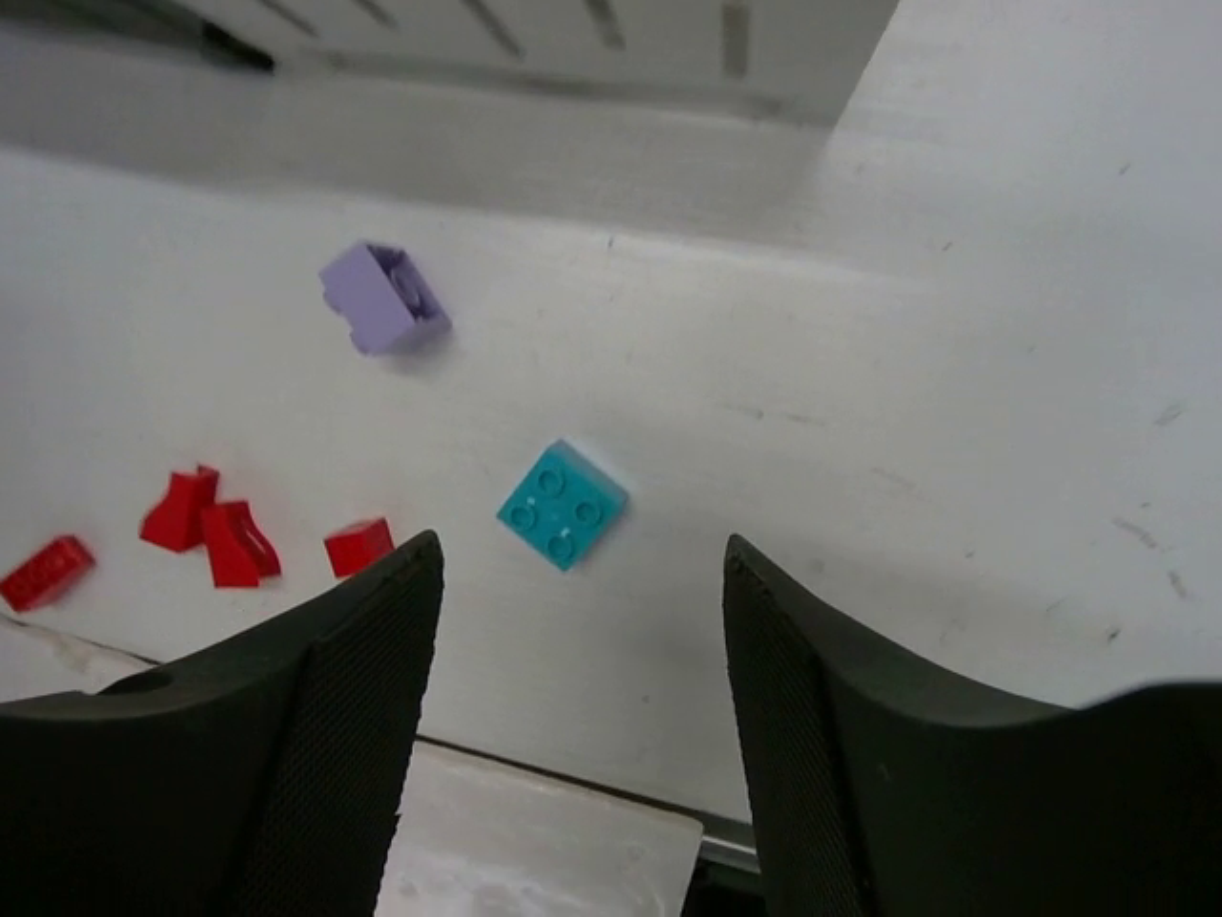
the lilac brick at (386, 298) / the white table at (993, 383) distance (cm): 19.7
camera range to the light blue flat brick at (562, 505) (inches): 10.0
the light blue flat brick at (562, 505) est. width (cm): 3.3
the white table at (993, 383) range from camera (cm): 24.1
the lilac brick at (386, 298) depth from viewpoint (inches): 9.3
